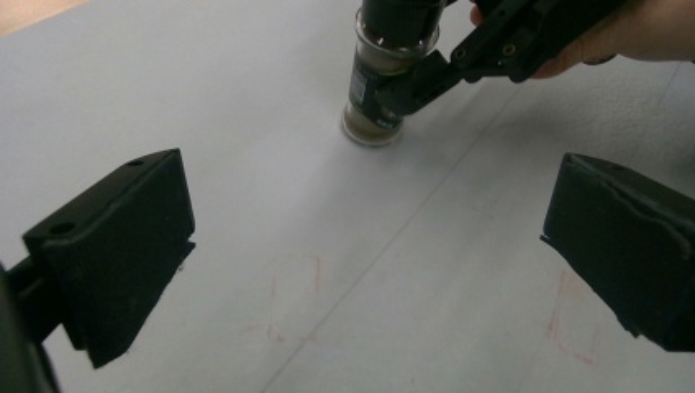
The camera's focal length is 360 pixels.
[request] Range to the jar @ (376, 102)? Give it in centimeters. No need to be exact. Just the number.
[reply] 20
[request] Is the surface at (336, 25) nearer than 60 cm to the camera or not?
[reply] yes
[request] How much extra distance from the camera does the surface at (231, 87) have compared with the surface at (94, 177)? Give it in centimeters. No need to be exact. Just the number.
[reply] 4
